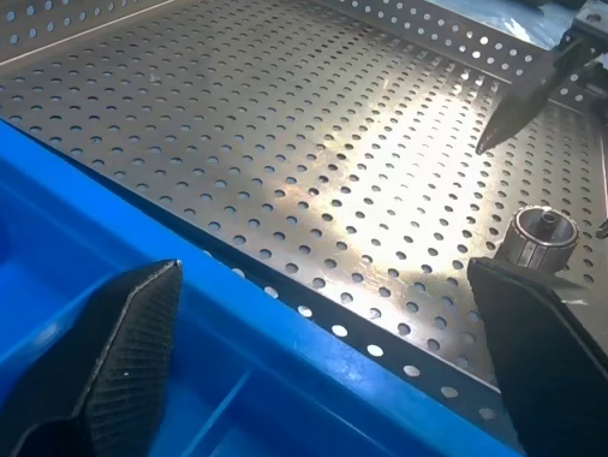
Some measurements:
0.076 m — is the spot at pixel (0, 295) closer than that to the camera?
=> No.
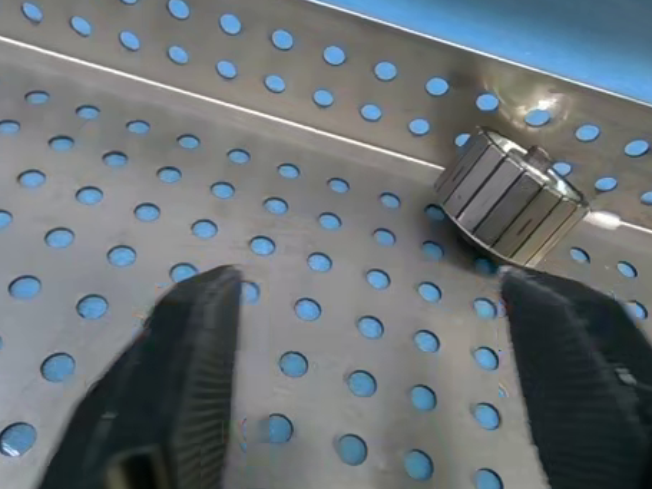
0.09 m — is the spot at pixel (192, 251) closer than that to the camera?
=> No.
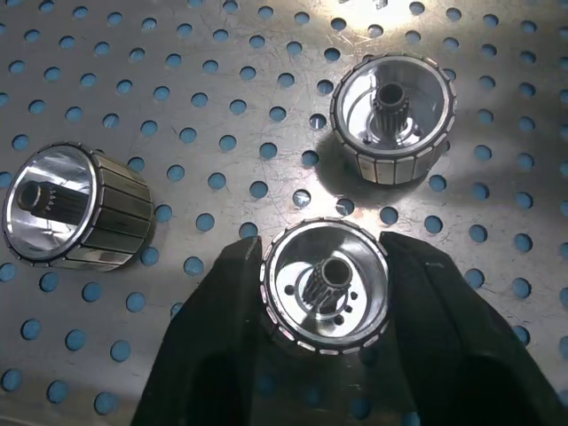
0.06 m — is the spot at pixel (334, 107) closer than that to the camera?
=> No.
